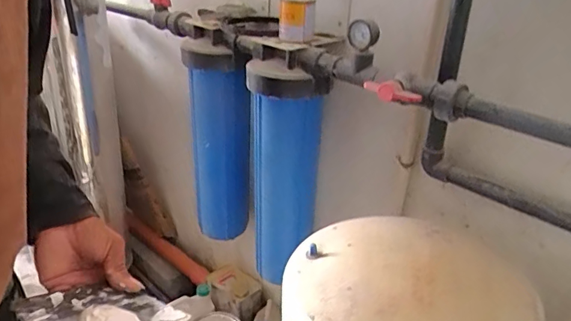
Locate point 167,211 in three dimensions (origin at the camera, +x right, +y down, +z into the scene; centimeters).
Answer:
(-49.0, 21.2, 190.5)

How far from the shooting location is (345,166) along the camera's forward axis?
3.388 ft

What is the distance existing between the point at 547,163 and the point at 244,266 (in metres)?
1.123

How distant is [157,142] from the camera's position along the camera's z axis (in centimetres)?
190.3

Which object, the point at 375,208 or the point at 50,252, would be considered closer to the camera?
the point at 50,252

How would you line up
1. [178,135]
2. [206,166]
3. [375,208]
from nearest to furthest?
[375,208] < [206,166] < [178,135]

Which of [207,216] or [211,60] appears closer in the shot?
[211,60]

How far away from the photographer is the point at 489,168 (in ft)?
2.549

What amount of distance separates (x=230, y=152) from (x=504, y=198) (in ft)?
2.256

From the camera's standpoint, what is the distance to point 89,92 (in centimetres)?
148.0

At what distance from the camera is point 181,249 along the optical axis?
1870mm

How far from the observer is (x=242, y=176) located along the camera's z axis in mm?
1275

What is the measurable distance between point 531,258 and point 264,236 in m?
0.595

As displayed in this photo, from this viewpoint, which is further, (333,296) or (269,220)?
(269,220)

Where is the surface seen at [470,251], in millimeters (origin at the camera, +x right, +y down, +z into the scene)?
(322, 159, 795)

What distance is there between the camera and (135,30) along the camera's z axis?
177.7 cm

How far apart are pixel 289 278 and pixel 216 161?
58.1 centimetres

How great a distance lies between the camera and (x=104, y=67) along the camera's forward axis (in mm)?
1496

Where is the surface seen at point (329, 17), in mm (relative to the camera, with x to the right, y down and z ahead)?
(94, -308, 982)

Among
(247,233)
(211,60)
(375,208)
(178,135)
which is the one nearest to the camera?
(375,208)

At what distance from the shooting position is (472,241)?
2.874ft

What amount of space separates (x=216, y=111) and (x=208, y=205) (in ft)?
0.949

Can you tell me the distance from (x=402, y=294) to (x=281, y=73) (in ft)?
1.632
